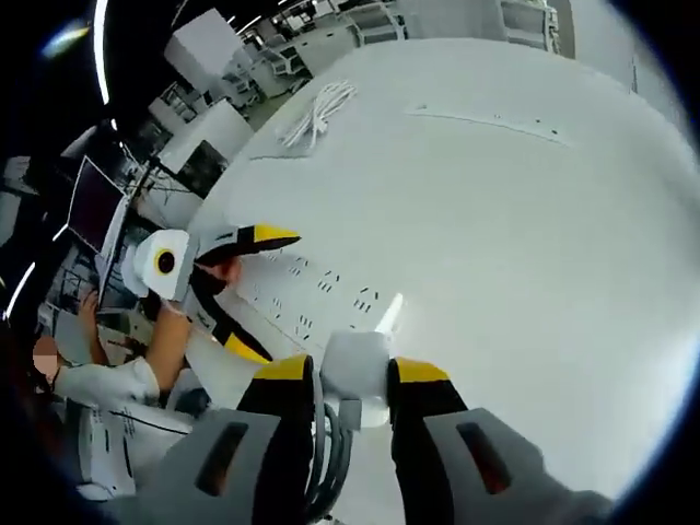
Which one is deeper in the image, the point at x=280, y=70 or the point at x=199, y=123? The point at x=280, y=70.
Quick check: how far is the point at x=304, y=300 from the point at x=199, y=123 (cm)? ~214 centimeters.
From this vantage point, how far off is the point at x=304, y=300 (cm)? ~23 centimeters.
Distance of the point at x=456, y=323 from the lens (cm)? ~19 centimeters.
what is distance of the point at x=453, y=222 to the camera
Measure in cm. ~23 centimeters.
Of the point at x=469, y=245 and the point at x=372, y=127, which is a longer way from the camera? The point at x=372, y=127.
